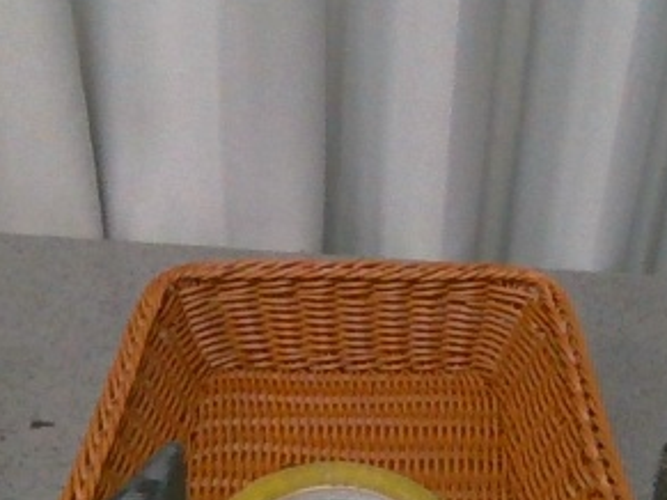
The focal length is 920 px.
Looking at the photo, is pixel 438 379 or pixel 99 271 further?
pixel 99 271

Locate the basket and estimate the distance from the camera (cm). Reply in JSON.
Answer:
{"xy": [521, 434], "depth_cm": 49.0}

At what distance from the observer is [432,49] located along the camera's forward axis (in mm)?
618

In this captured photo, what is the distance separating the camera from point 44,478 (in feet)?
1.620

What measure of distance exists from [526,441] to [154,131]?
0.359m

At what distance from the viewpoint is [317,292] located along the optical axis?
0.550 m

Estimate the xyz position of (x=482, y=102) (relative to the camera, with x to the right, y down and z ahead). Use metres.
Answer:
(0.105, -0.105, 0.648)

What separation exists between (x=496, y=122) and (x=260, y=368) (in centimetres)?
25.5

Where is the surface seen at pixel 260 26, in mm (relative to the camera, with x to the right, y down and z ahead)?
(-49, -150, 615)

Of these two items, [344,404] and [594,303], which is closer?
[344,404]

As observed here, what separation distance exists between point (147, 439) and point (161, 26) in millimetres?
302

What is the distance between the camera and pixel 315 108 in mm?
650

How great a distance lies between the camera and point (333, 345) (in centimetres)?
55.9

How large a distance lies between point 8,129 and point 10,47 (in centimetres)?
6.7

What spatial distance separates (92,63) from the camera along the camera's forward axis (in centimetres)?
66.0

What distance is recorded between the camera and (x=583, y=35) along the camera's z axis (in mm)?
623

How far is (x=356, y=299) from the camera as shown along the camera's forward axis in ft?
1.809

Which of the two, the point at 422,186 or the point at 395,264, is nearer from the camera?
the point at 395,264
